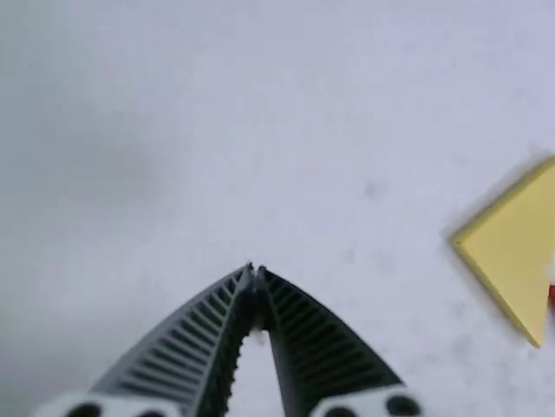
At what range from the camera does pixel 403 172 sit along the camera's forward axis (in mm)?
186

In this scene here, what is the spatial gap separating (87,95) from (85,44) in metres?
0.021

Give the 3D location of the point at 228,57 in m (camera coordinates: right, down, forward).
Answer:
(-0.017, -0.063, 0.170)

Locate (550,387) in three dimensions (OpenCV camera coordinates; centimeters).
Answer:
(15.0, 9.8, 20.8)

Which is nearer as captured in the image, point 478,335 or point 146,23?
point 146,23

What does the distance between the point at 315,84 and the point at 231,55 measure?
1.55 inches

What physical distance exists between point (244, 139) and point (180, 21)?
5.7cm

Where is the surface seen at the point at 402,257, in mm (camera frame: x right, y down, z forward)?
(66, 26, 193)

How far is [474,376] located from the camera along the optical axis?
0.205 metres

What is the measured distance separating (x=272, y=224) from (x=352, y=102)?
67 mm

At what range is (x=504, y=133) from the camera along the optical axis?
0.608 ft

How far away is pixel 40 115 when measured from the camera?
17.3 centimetres

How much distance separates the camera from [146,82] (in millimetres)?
174

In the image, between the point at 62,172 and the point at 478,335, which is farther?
the point at 478,335

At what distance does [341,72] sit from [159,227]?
0.356 feet

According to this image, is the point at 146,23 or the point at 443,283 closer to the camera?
the point at 146,23

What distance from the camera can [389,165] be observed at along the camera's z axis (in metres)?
0.185

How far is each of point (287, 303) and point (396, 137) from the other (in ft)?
0.349

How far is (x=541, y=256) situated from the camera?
193 mm

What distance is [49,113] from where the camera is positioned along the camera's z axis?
17.3 cm

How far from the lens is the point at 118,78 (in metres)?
0.174
